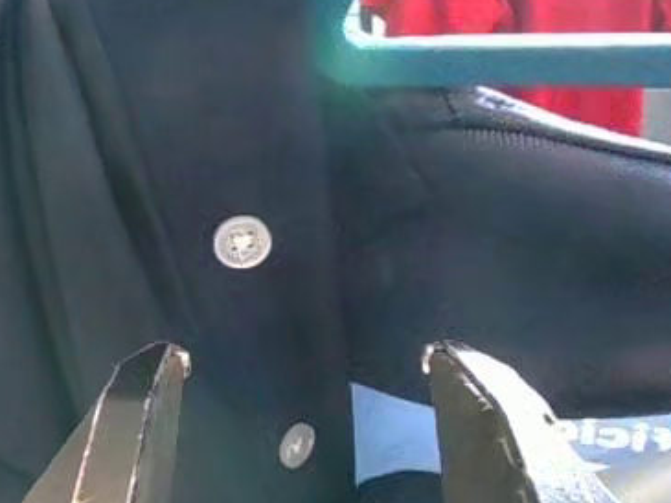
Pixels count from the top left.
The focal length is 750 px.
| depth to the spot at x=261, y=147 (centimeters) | 13.7 |
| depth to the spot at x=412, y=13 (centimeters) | 85.7 |
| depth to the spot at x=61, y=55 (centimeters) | 13.1 |
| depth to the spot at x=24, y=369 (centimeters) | 13.8 |
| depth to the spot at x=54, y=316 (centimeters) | 14.4 |
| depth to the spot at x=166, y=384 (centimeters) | 9.4 |
